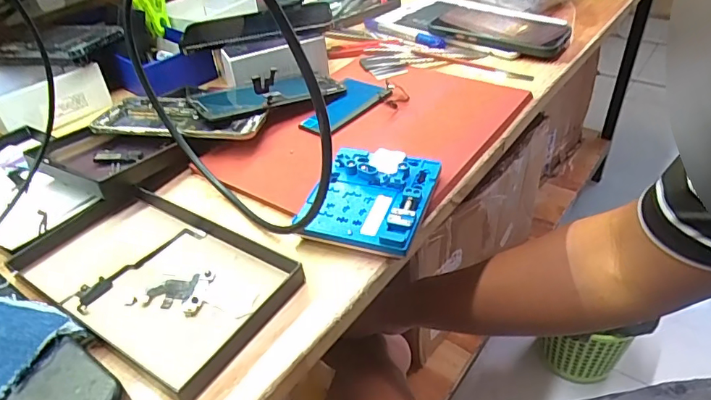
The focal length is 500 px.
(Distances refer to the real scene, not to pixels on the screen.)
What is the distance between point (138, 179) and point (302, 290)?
164mm

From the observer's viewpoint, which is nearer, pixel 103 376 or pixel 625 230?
pixel 103 376

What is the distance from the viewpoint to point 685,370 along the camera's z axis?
1021 mm

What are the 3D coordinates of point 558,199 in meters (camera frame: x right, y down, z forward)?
(0.465, -0.001, 1.134)

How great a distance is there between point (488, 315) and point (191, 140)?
29.8 centimetres

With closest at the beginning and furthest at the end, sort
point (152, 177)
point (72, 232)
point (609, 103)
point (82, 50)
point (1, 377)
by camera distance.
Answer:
point (1, 377) < point (72, 232) < point (152, 177) < point (82, 50) < point (609, 103)

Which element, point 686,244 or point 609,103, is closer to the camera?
point 686,244

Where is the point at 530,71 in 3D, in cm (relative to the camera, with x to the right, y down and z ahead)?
(17.4, -12.8, 49.3)

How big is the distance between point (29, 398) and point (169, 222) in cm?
15.1

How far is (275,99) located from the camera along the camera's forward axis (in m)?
0.437

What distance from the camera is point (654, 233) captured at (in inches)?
13.16

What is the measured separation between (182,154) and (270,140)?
2.81 inches

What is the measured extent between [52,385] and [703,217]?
0.375m

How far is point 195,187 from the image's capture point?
0.400 metres

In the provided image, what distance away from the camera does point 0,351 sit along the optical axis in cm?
25.0

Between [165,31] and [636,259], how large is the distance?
1.701 ft

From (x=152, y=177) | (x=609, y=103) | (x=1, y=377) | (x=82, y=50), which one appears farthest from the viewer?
(x=609, y=103)

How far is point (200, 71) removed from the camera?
508mm

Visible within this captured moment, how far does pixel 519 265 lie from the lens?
1.431 ft

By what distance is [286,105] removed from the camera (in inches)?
17.06

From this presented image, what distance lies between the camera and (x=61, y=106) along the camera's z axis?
1.554 feet

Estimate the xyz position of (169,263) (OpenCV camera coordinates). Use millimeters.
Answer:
(-122, 42, 324)

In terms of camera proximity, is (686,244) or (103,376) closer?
(103,376)
